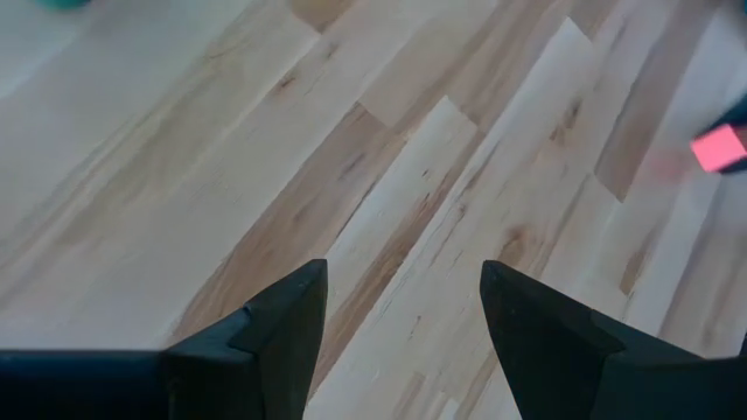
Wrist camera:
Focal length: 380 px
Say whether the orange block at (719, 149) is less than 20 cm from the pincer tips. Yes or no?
No

